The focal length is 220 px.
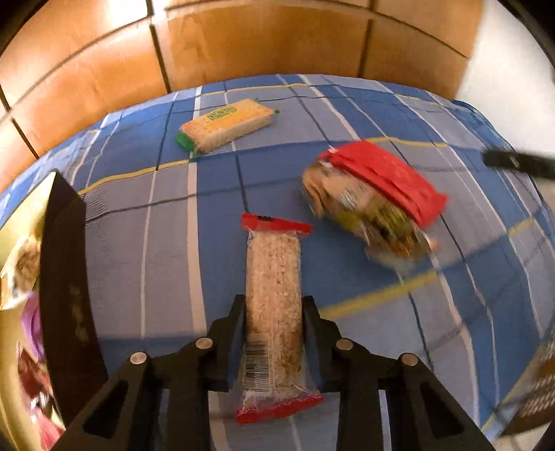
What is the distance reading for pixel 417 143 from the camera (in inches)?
9.15

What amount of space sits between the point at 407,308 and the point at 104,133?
16.51 inches

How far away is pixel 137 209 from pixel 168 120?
14.7cm

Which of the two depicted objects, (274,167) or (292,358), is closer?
(292,358)

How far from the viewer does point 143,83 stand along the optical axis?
0.929 feet

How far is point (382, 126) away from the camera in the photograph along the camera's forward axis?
0.242 metres

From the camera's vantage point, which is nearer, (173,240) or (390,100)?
(173,240)

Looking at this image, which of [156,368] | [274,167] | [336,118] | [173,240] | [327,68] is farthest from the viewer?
[327,68]

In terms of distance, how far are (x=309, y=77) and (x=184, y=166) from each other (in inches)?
11.42

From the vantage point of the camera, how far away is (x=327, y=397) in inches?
3.56

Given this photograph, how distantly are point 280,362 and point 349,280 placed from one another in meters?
0.072

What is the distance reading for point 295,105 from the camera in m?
0.254

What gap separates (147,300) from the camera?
0.386ft

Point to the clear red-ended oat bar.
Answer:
(273, 302)

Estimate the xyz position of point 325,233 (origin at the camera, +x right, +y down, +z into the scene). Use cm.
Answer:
(3.3, 0.5, 15.1)

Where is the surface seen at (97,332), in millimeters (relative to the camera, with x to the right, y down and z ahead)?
(-124, 70, 99)

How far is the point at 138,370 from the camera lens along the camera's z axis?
50 mm

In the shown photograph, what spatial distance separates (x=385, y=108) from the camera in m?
0.279
